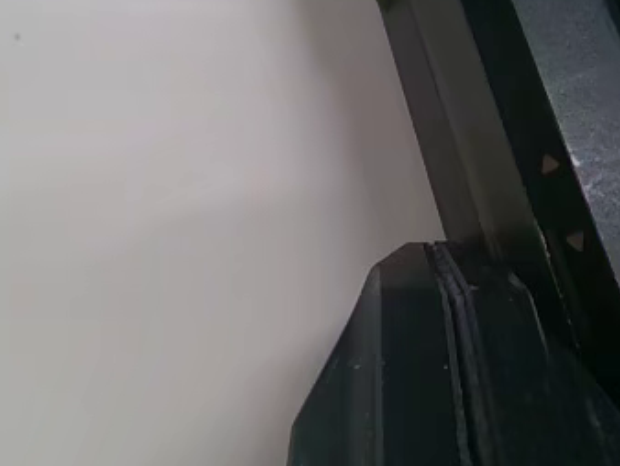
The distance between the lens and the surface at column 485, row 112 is 86 millimetres.
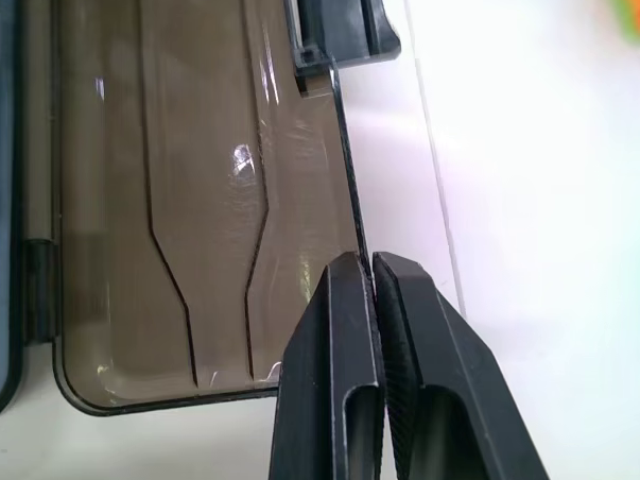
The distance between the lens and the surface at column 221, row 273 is 128 millimetres.
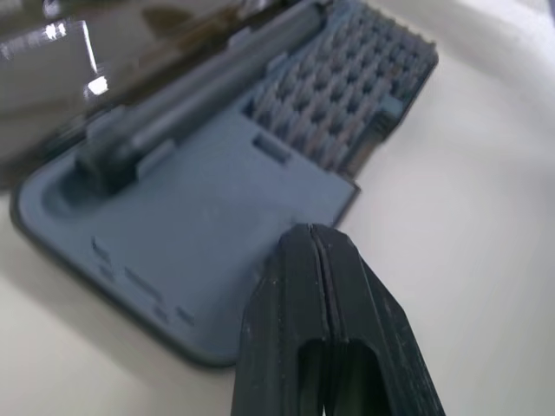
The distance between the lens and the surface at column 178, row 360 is 85 millimetres.
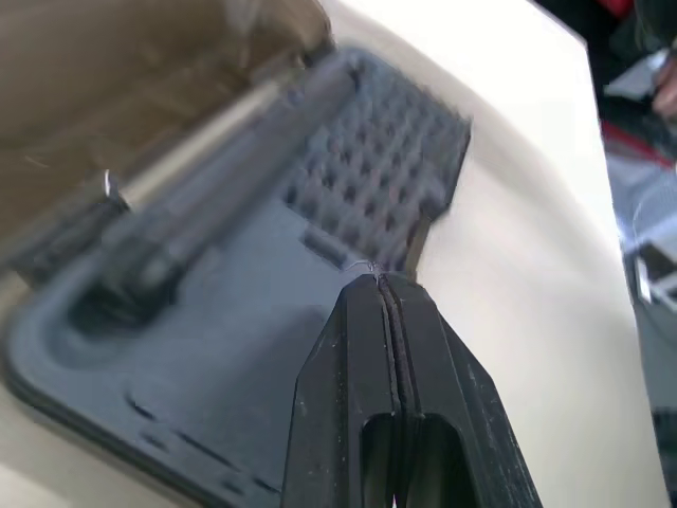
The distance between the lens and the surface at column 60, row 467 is 80 millimetres.
